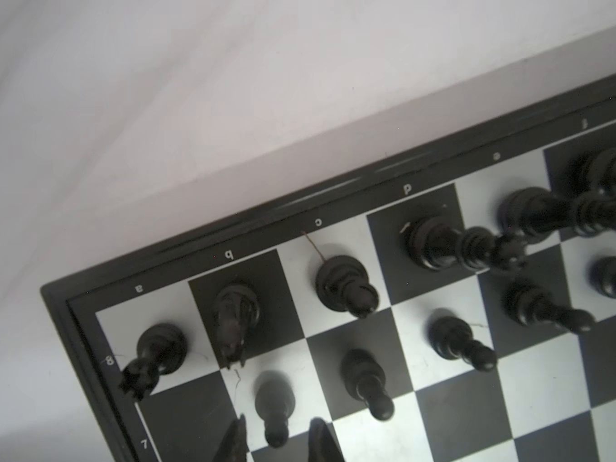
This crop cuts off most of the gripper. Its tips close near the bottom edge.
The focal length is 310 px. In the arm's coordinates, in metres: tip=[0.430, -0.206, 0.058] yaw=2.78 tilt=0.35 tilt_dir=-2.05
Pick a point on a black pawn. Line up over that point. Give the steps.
Black pawn: at (274, 400)
Where the gripper would land: (273, 401)
Offset right in the picture: about 0.000 m
Offset up in the picture: about -0.001 m
Picture right, in the arm's axes = (cos(yaw), sin(yaw)) = (cos(2.78), sin(2.78)) = (-0.935, 0.354)
Picture up, in the arm's axes = (-sin(yaw), cos(yaw)) = (-0.354, -0.935)
Move = offset right * picture right + offset up * picture up = 0.000 * (-0.935, 0.354) + (-0.001) * (-0.354, -0.935) = (0.000, 0.001) m
Goal = tip + move = (0.430, -0.206) + (0.000, 0.001) = (0.430, -0.205) m
Distance to move = sqrt(0.000^2 + 0.001^2) = 0.001 m
Lined up before moving (within 0.02 m)? 0.001 < 0.02, so yes
